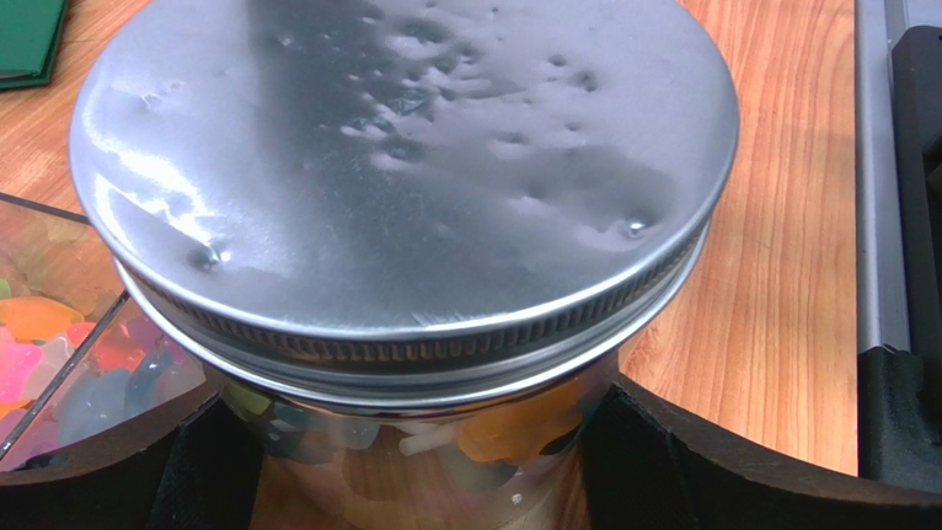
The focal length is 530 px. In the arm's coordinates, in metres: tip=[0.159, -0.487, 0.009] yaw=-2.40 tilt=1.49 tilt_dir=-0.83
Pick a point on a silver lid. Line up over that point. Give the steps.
Silver lid: pixel (399, 181)
Spot straight below the gripper: (424, 365)
Offset right in the image ≈ 0.002 m
Offset up in the image ≈ -0.028 m (measured in the arm's xy plane; from this camera angle, the point appears above the landing spot)
Image right, in the arm's axes = (cos(yaw), sin(yaw)) = (cos(-2.40), sin(-2.40)) = (-0.737, -0.675)
Image up, in the arm's axes = (-sin(yaw), cos(yaw)) = (0.675, -0.737)
Move = offset right * image right + offset up * image up = 0.002 * (-0.737, -0.675) + (-0.028) * (0.675, -0.737) = (-0.020, 0.019) m
New position = tip + move = (0.159, -0.487) + (-0.020, 0.019) = (0.139, -0.468) m
Distance to move = sqrt((-0.020)^2 + 0.019^2) = 0.028 m
Already lined up (within 0.02 m)? 0.028 >= 0.02, so no
